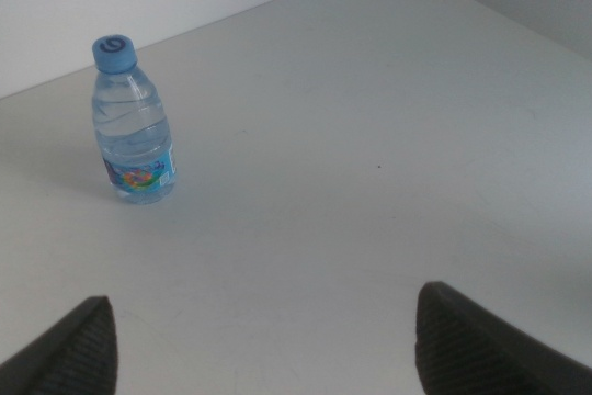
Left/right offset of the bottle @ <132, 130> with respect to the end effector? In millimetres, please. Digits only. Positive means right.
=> -105
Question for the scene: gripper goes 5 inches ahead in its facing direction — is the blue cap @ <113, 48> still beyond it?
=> Yes.
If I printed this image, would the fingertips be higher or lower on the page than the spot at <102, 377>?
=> Higher.
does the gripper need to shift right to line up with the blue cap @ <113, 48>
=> No.
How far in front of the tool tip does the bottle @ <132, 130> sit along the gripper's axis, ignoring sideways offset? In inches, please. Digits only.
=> 12.0
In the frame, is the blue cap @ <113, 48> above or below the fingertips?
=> Above.
